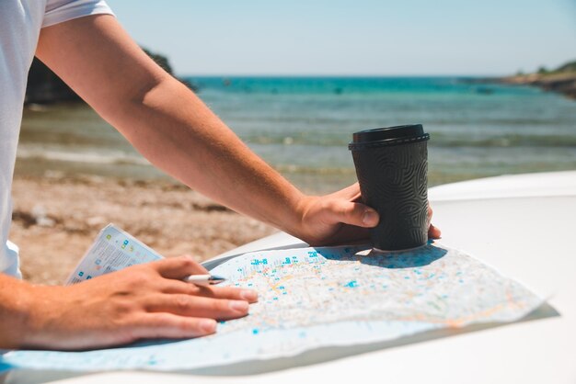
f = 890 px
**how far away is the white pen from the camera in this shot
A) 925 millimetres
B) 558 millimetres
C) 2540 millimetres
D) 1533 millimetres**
A

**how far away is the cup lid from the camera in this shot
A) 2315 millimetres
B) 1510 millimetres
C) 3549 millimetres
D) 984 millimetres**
D

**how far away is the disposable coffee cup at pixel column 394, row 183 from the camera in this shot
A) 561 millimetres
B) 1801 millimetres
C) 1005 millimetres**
C

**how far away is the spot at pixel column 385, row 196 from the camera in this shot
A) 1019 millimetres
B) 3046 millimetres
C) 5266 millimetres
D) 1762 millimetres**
A

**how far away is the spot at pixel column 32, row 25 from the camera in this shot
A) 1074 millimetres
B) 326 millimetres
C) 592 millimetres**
A

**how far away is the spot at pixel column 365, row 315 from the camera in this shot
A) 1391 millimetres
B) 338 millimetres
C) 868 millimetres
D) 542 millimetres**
C

